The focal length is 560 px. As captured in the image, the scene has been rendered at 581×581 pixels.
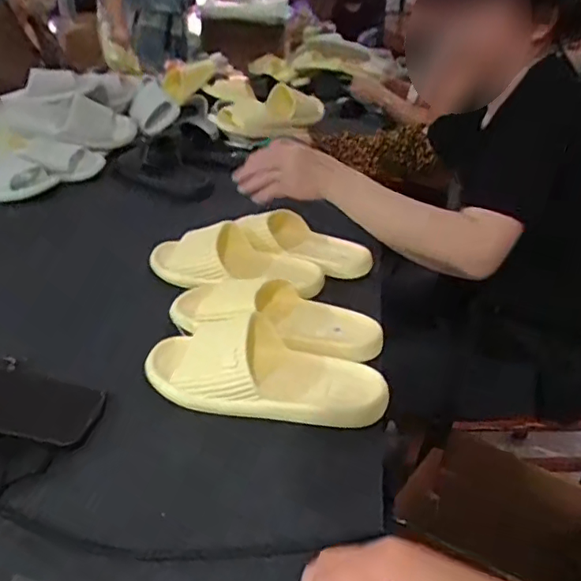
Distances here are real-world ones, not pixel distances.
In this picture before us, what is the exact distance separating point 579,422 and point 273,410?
2.786ft

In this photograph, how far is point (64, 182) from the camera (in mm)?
1193

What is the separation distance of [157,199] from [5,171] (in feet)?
1.005

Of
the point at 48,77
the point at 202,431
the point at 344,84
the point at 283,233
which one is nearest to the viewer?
the point at 202,431

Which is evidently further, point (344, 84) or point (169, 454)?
point (344, 84)

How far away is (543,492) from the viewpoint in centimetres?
99.0

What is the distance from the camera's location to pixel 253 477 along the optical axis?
48.9cm

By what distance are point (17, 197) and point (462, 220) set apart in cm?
88.5

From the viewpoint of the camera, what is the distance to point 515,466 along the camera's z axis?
1.009m

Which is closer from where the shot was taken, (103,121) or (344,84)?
(103,121)

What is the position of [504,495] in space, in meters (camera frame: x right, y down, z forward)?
(0.387, 0.371, 1.020)

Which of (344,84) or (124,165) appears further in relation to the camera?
(344,84)

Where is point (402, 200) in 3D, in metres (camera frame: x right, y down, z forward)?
(0.161, -0.129, 0.812)

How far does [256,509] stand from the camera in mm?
463

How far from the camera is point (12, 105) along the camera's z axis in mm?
1314

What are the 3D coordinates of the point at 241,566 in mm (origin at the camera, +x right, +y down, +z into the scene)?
(-36, 203, 416)

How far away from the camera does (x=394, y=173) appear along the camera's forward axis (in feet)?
4.212

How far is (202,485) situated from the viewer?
1.583ft

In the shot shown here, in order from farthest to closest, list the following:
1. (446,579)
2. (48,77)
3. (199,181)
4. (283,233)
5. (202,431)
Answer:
(48,77)
(199,181)
(283,233)
(202,431)
(446,579)

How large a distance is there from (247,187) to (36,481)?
0.537 meters

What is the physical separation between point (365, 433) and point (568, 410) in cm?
79.0

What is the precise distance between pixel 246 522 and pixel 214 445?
9.1 centimetres

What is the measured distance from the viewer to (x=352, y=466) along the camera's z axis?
0.503m
